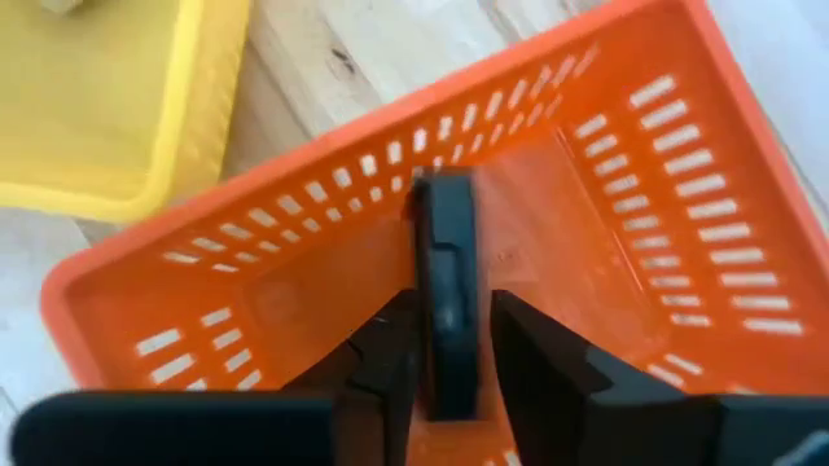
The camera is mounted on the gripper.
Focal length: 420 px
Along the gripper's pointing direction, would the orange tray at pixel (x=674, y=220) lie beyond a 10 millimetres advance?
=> yes
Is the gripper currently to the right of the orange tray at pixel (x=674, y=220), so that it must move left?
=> no
